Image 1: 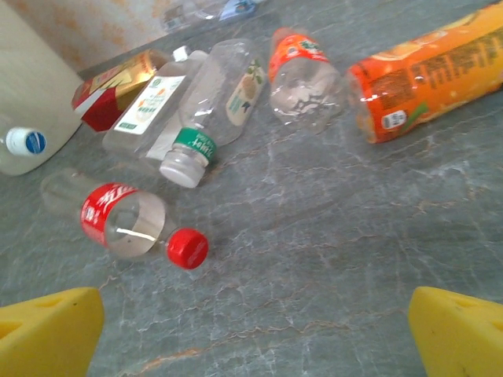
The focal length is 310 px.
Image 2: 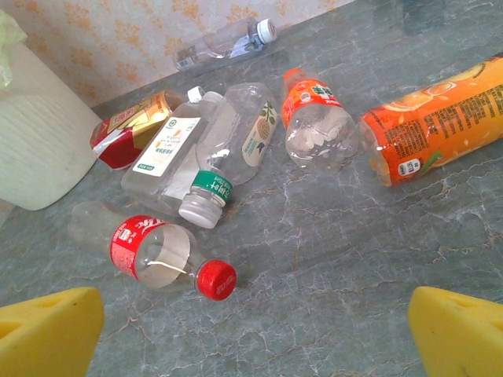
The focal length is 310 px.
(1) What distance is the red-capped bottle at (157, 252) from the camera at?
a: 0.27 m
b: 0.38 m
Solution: a
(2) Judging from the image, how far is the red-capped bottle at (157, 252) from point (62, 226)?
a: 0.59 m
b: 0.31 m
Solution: b
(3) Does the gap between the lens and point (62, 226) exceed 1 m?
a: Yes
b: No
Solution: b
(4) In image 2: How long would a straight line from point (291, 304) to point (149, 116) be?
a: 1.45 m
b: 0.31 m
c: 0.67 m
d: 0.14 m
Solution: b
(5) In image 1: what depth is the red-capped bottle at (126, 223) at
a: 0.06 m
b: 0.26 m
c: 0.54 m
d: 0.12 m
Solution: b
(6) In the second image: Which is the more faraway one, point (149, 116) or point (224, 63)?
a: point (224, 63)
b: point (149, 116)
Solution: a
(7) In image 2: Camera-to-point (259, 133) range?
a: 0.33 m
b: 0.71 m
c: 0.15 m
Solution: a
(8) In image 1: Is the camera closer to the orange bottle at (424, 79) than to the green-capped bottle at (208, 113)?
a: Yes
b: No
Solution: a
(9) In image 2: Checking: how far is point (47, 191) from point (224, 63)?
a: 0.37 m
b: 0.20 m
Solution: a
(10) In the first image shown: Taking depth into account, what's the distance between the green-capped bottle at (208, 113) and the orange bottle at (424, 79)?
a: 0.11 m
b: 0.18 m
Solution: b
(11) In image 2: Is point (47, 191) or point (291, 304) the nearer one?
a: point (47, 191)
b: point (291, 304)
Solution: b
